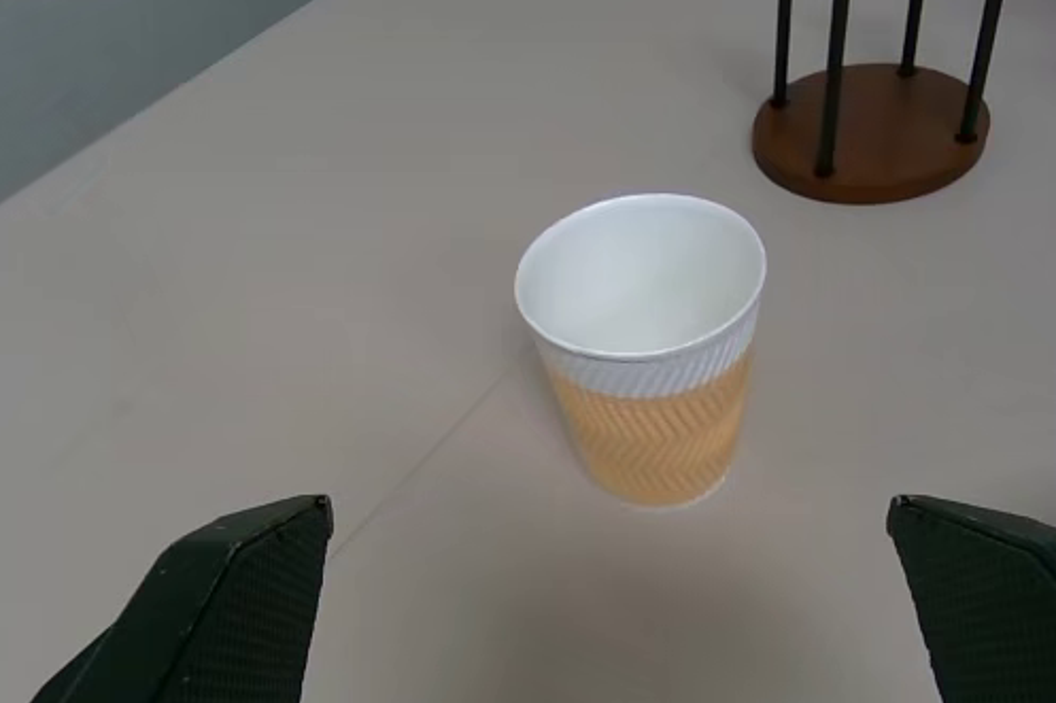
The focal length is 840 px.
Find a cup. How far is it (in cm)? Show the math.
Location: (638, 287)
Endpoints: (608, 489), (653, 195)
Size in the image = sqrt((653 - 608)^2 + (489 - 195)^2) = 297 px
True size: about 9.7 cm
Depth = focal length * true size / size in the image = 840 * 9.7 / 297 = 27.4 cm
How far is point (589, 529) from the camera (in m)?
0.30
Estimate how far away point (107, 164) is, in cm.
55.9
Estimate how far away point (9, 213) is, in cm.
54.7
